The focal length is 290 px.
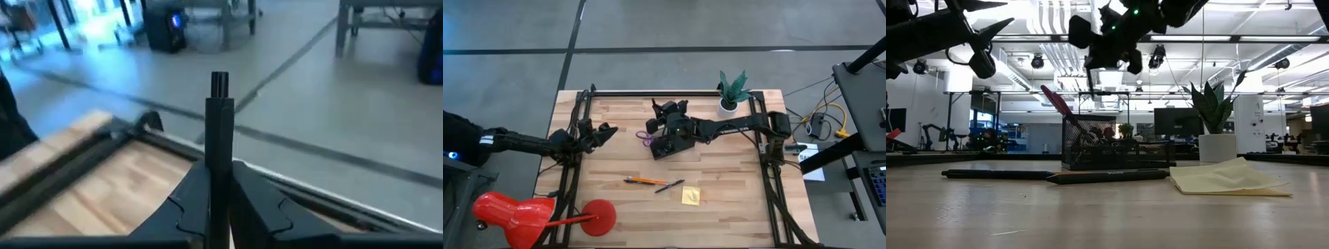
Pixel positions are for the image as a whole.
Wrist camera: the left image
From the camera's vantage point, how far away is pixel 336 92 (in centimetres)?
224.3

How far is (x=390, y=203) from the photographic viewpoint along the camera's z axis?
1373mm

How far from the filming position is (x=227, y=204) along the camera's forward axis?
0.315 ft

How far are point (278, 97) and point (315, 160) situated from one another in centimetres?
72.6

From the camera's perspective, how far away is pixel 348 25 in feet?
8.832

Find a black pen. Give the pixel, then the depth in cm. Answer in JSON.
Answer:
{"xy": [219, 138], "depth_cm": 9.9}

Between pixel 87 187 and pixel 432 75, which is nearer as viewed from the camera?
pixel 87 187

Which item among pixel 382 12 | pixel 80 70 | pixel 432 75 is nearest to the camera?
pixel 432 75

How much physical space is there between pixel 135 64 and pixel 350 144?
2281mm

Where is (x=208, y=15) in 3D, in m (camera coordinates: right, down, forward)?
(-0.163, -1.326, 3.533)

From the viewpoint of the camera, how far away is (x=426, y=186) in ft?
4.745

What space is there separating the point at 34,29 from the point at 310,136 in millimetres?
3659

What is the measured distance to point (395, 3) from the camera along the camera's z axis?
2.359 m

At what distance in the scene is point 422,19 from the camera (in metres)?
2.477

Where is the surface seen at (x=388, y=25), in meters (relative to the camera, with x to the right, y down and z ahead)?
(1.427, -0.853, 2.630)

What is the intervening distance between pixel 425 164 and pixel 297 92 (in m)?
0.981

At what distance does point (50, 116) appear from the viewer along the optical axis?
7.574 ft

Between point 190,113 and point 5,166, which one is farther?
point 190,113
